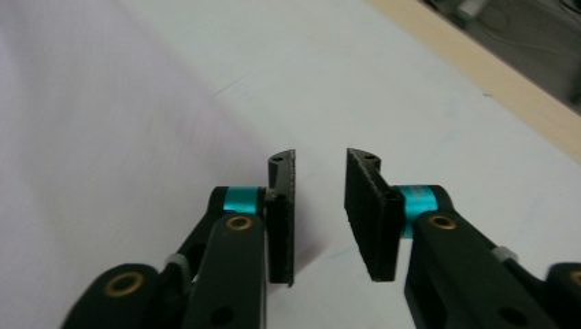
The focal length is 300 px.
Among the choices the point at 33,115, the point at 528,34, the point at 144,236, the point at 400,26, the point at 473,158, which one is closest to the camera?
the point at 144,236

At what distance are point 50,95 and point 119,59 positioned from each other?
0.159 feet

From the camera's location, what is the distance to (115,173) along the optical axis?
0.173 metres

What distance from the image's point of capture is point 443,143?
0.213m

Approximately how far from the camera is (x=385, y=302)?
163mm

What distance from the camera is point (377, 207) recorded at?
3.24 inches

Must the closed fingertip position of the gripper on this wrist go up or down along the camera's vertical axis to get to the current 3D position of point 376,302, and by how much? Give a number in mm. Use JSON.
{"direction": "down", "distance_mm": 67}

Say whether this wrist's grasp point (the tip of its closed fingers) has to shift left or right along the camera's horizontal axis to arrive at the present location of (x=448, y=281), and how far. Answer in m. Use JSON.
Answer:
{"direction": "right", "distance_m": 0.021}

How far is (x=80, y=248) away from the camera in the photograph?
0.505 ft

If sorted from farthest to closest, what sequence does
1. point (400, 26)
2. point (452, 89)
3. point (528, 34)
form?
point (528, 34) → point (400, 26) → point (452, 89)

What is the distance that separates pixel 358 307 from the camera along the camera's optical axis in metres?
0.160

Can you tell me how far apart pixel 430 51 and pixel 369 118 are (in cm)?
9.8

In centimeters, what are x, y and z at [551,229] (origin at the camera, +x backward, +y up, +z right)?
(-19.5, -4.2, 17.3)

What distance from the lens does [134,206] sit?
0.547 feet

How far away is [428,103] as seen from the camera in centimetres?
22.7

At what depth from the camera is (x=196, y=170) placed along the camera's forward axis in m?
0.180

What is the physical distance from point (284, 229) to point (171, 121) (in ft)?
0.458

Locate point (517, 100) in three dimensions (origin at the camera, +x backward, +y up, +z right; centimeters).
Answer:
(-24.9, 5.4, 19.3)

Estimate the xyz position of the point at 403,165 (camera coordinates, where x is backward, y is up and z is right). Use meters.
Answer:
(-0.201, 0.000, 0.077)

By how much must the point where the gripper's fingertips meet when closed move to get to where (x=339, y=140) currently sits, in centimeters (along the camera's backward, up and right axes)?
(-9.0, 2.5, 2.5)

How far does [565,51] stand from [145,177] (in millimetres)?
1618

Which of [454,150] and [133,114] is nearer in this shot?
[133,114]

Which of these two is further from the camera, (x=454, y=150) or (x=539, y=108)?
(x=539, y=108)

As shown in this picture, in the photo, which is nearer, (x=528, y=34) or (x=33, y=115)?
(x=33, y=115)

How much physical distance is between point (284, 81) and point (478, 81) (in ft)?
0.539

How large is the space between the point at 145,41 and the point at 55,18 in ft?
0.216

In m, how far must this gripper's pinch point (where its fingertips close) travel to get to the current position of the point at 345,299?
0.084
